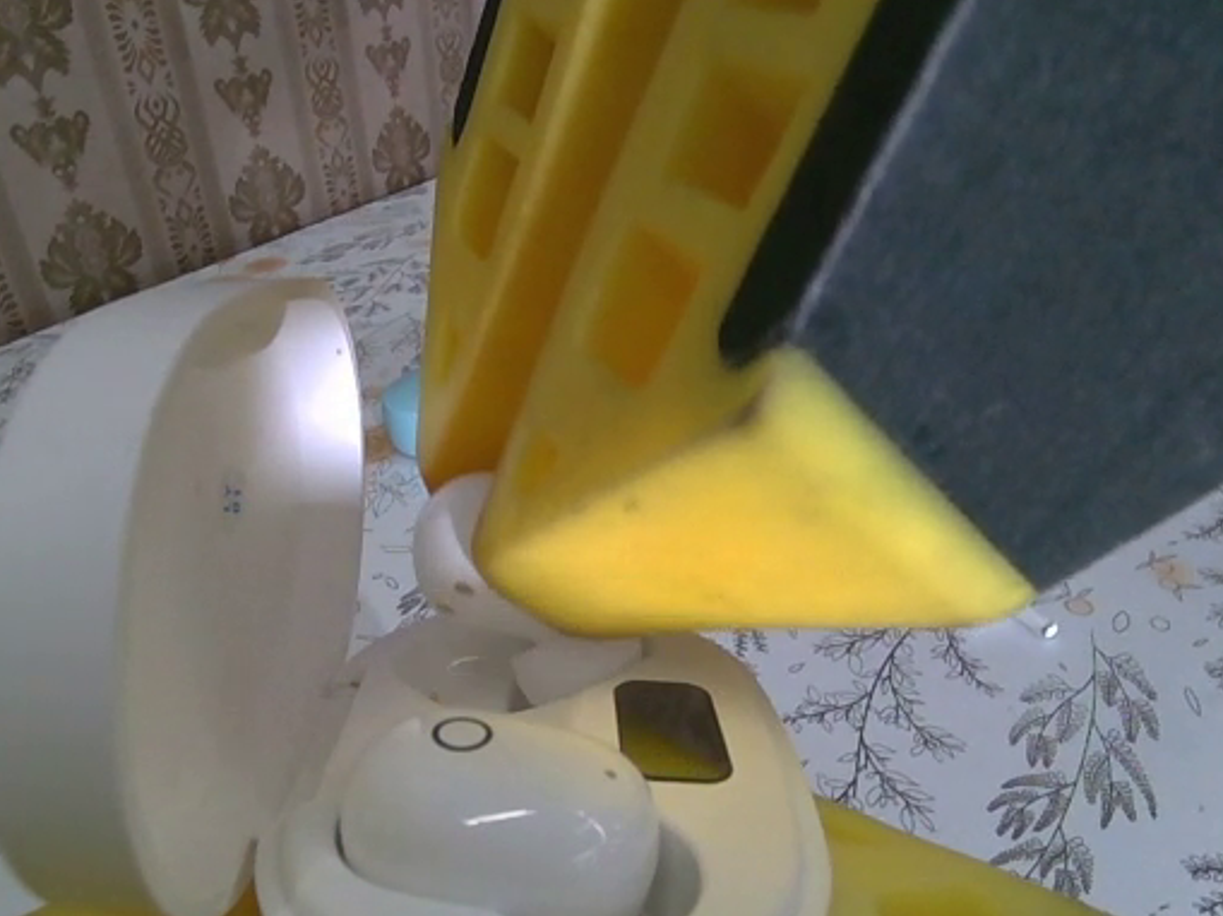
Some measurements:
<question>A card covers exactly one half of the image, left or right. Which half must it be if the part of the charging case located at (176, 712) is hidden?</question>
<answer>Left</answer>
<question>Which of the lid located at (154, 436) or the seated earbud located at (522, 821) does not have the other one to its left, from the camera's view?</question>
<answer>The lid</answer>
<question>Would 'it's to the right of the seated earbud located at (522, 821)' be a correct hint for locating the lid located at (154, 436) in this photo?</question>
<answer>No</answer>
